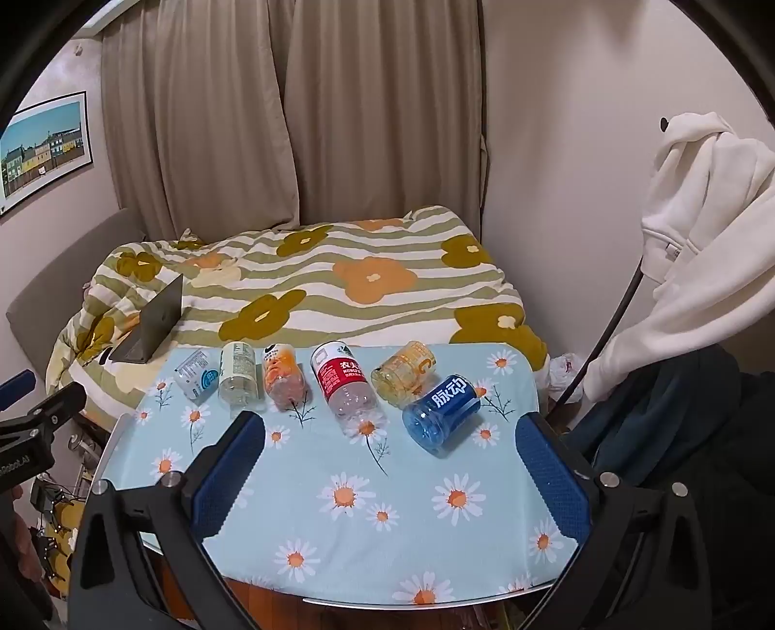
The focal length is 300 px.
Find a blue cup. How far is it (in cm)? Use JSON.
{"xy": [442, 408], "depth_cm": 34.2}
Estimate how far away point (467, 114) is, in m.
1.18
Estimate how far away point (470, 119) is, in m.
1.18
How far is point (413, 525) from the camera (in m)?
0.29
